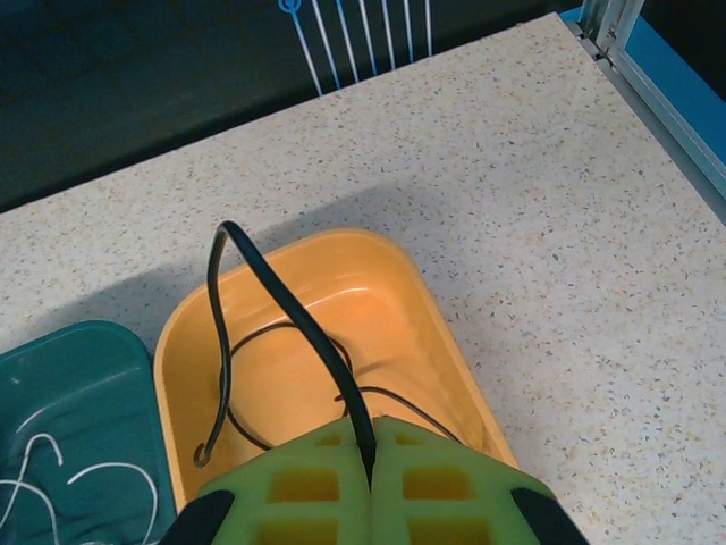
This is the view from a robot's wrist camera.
> Does the camera see pixel [584, 157] from a shorter distance than pixel [402, 400]?
no
> From the camera, how far is pixel [205, 476]?
25.0 centimeters
> Distance from camera to pixel [382, 177] minus distance to pixel [234, 294]: what is it?
7.8 centimeters
